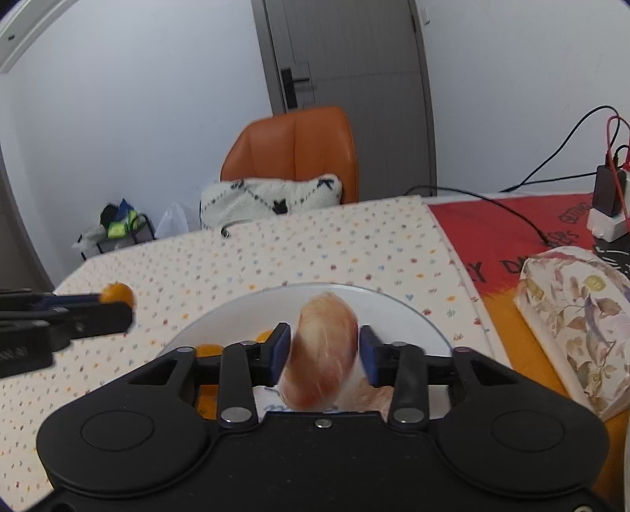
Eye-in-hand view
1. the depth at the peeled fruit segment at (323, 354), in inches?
4.7
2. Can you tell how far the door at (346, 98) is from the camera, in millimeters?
1427
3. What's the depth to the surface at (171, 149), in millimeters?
1546
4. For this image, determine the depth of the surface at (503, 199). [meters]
0.413
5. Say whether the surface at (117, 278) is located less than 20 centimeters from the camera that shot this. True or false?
False.
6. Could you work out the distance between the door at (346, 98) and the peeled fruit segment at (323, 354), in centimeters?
160.4
